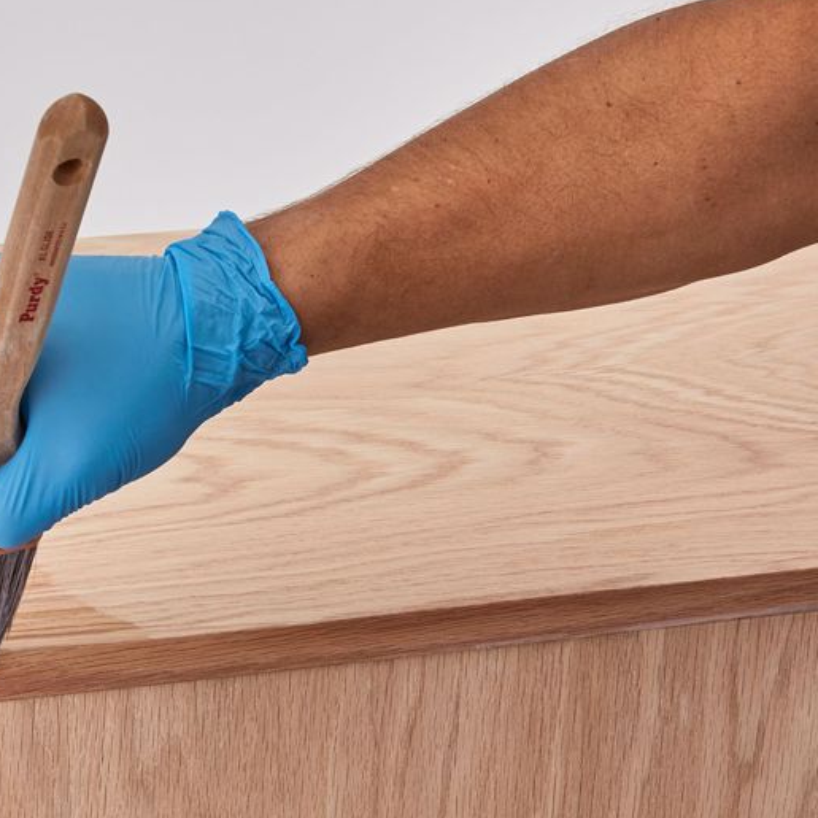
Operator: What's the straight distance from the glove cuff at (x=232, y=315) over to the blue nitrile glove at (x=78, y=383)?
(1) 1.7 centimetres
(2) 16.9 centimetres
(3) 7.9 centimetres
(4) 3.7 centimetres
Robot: (3)
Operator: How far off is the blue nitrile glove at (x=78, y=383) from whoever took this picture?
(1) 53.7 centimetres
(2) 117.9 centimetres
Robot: (2)
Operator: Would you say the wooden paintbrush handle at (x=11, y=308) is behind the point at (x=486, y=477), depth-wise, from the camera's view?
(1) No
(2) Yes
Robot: (1)
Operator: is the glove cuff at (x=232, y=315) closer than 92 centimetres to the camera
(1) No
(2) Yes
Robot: (1)
